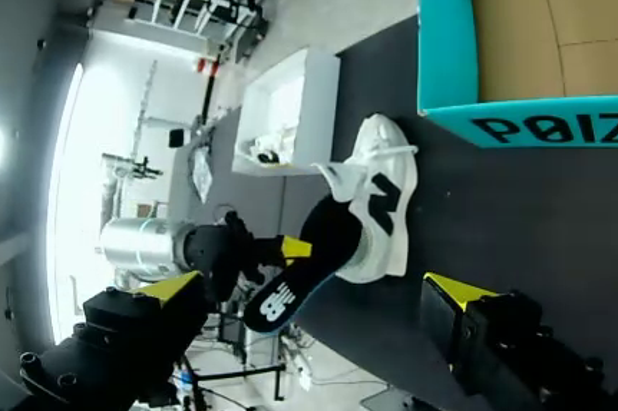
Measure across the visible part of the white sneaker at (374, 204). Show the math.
Actual span ≈ 25.3 cm
Endpoints: (360, 126), (388, 274)
Span in pixels = √((388 − 360)² + (274 − 126)²) = 151 px
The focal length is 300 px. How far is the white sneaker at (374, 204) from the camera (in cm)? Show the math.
Distance from the camera = focal length × actual span / span in pixels = 300 × 25.3 / 151 = 50.3 cm
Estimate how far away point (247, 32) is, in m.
3.71
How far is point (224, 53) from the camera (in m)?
4.83
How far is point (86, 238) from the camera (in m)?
3.65
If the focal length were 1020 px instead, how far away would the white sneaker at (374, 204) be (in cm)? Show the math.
Distance from the camera = focal length × actual span / span in pixels = 1020 × 25.3 / 151 = 170.9 cm
